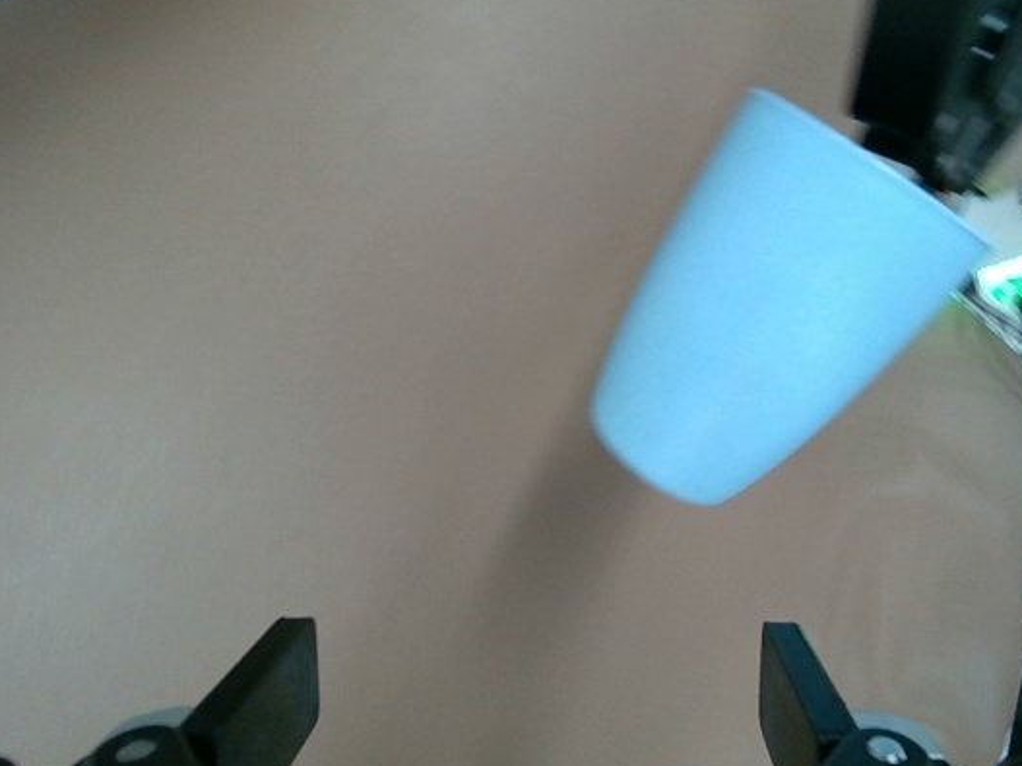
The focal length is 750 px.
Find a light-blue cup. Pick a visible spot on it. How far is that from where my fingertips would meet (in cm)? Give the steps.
Where the fingertips would meet: pixel (542, 635), depth: about 16.4 cm
Light-blue cup: pixel (805, 260), depth: about 29.5 cm
Ahead = object depth - fingertip depth = 29.5 - 16.4 = 13.1 cm
Right of the fingertips: about 9.5 cm
Down from the fingertips: about -9.8 cm
Distance = sqrt(ahead^2 + right^2 + down^2) = sqrt(13.1^2 + 9.5^2 + (-9.8)^2) = 18.9 cm
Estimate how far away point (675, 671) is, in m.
0.65
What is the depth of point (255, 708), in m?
0.12
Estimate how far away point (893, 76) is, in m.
0.34
